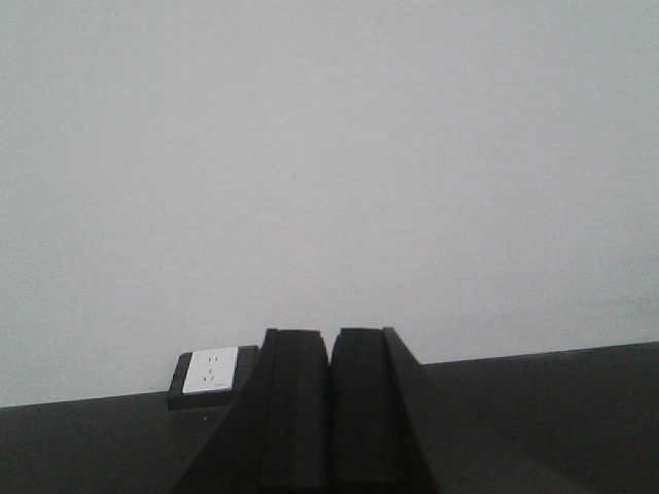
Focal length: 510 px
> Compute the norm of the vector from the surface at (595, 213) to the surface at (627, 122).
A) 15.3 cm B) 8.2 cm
A)
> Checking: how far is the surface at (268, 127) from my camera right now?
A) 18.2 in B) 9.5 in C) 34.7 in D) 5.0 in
C)
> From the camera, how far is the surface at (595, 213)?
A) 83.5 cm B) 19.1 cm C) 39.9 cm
A)
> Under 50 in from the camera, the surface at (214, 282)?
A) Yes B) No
A)
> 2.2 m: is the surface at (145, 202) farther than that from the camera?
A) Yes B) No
B)
